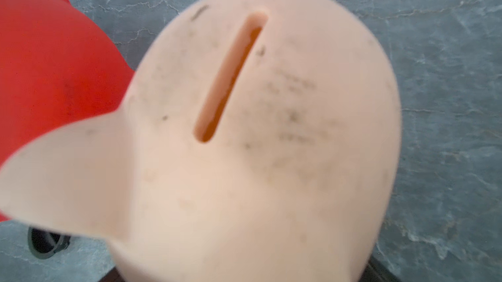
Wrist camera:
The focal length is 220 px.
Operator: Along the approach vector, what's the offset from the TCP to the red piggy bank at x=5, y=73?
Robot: 0.029 metres or so.
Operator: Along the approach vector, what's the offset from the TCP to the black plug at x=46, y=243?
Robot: 0.051 metres or so.
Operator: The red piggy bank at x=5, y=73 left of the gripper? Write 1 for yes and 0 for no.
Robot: 1
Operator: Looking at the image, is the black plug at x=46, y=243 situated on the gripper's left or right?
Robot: Confirmed: left.
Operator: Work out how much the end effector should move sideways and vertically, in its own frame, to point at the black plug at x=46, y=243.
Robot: Aligning the claw with the black plug at x=46, y=243 in the tool frame takes 0.156 metres to the left and 0.055 metres down.
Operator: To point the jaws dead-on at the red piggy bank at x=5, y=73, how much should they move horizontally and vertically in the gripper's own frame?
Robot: You'd move 0.105 metres to the left and 0.068 metres up.
